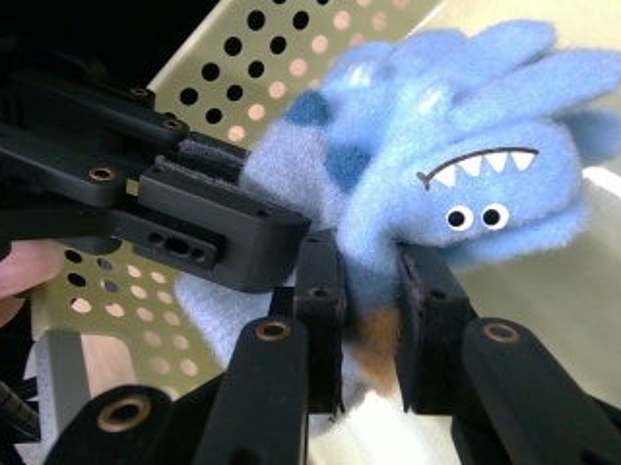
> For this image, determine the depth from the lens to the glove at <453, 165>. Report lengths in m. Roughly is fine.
0.08 meters
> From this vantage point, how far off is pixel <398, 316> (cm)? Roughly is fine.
8 centimeters
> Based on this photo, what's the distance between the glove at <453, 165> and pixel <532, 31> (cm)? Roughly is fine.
4 centimeters
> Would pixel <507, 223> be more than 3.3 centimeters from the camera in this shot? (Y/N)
Y
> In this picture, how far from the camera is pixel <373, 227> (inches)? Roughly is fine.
3 inches
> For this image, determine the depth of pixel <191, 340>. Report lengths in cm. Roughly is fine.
22 centimeters
